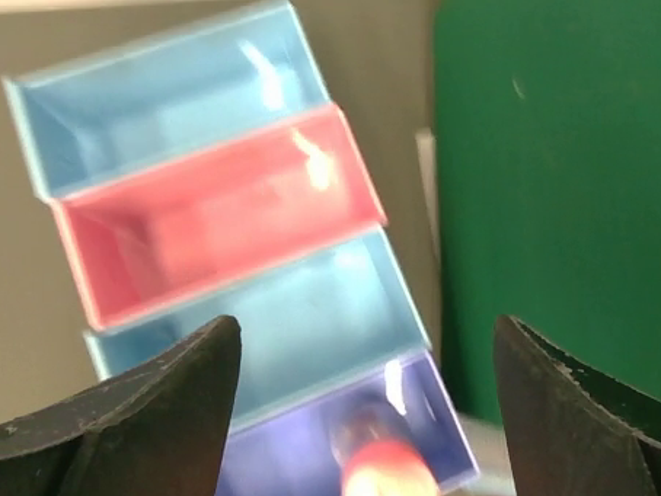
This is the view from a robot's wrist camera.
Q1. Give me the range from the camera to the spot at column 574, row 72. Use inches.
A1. approx. 8.7 inches

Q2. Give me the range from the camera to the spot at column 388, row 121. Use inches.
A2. approx. 16.0 inches

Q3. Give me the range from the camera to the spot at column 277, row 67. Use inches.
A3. approx. 15.8 inches

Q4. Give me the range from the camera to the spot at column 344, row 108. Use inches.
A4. approx. 16.1 inches

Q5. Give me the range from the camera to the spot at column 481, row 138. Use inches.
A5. approx. 12.0 inches

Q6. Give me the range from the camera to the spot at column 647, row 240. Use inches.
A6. approx. 6.8 inches

